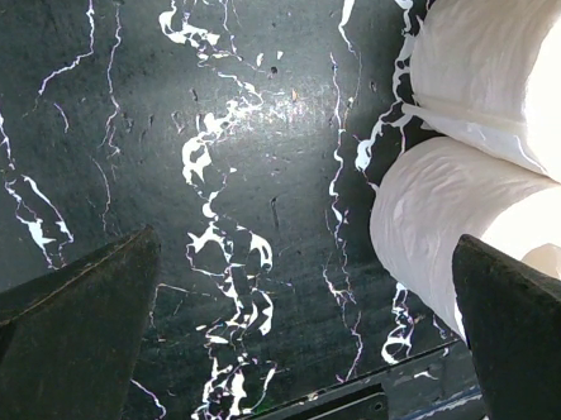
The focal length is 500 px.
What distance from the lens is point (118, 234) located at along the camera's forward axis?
0.285 meters

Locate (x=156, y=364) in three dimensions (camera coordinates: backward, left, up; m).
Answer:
(-0.329, 0.079, -0.099)

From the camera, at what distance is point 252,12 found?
0.844 ft

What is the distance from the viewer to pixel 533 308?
92 millimetres

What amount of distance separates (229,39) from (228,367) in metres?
0.217

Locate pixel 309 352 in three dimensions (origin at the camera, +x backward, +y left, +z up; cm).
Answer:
(-36.7, -2.2, -10.3)

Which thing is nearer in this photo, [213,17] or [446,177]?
[213,17]

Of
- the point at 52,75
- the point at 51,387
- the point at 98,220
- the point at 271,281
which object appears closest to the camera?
the point at 51,387

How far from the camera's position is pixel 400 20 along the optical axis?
11.20 inches

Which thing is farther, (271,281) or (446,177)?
(271,281)

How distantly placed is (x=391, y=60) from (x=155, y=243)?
20.2cm

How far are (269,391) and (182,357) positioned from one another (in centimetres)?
7.5

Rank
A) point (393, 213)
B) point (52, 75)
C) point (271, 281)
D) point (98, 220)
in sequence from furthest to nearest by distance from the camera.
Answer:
point (271, 281) → point (393, 213) → point (98, 220) → point (52, 75)

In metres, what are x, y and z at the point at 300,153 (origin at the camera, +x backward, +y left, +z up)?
(-0.300, -0.013, 0.034)

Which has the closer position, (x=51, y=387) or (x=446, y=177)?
(x=51, y=387)

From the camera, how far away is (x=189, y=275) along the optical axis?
31.0cm

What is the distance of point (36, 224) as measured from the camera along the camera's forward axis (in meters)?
0.268

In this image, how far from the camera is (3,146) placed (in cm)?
24.8

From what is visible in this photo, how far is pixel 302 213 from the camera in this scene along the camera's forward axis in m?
0.317

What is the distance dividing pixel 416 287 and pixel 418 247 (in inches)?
1.46

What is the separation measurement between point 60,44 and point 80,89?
0.074 feet

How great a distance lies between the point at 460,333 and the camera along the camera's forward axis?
271 mm

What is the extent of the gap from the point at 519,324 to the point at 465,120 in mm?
179
